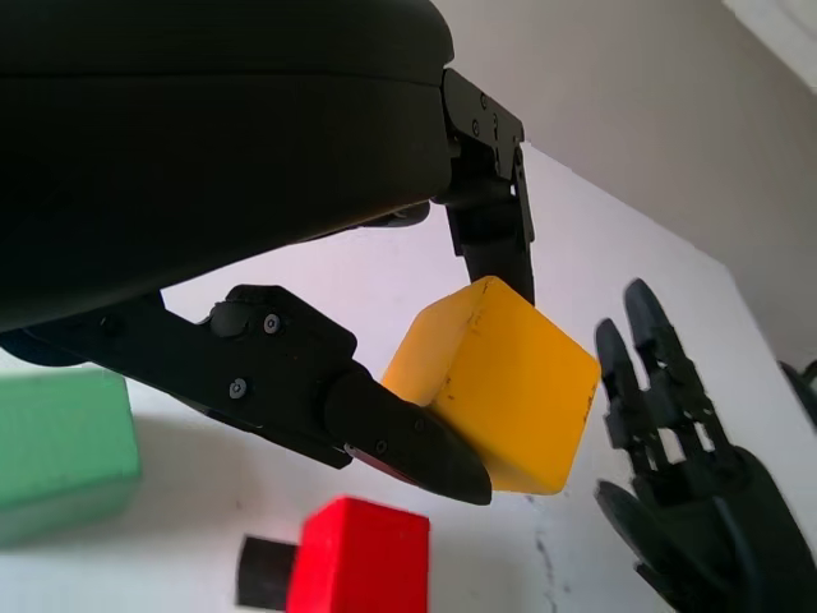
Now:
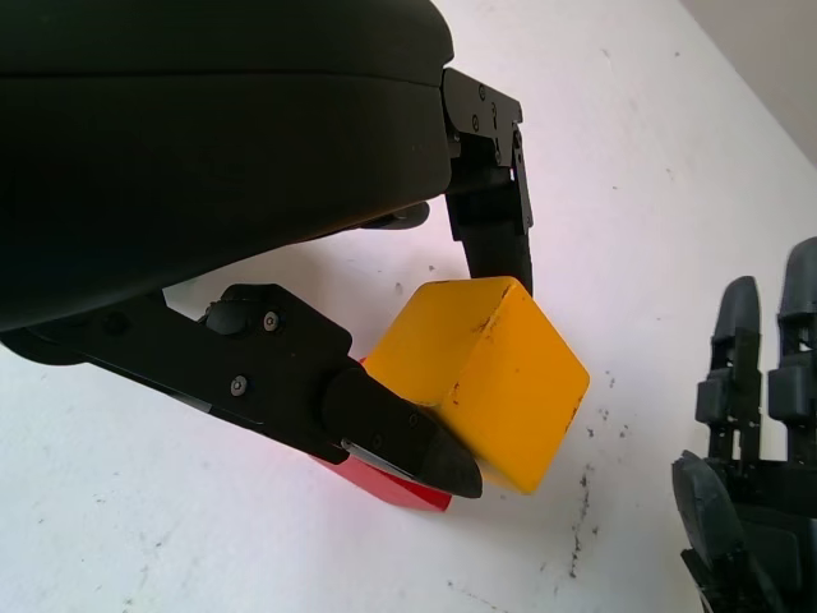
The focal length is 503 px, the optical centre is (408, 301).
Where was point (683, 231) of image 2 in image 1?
[543, 276]
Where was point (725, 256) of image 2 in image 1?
[584, 283]
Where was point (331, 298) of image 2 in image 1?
[261, 466]
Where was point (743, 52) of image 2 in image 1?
[533, 118]
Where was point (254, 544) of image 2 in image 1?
out of view
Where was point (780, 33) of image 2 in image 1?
[552, 99]
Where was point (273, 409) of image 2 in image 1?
on the gripper
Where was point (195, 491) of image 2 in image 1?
out of view
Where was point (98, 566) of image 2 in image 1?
out of view
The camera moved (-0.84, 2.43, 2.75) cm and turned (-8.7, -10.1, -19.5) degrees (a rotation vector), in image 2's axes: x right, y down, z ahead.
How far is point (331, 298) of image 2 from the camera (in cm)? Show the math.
Same point in image 1: (261, 466)
Lens distortion: small
With the camera's turn undone = (261, 466) rotated by (8.7, 10.1, 19.5) degrees = (324, 342)
Parallax in y = 342 - 298 = 44 px
Pixels from centre = 342 - 301 = 41 px
Depth = (focal length * move down - pixels from centre * move ahead) / parallax = (503 * 2.43 - 41 * 2.75) / 44 = (1222.29 - 112.75) / 44 = 1109.54 / 44 = 25.2 cm
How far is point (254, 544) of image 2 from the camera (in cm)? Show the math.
Same point in image 1: out of view, so can't triangulate
Estimated depth ≈ 20.8 cm
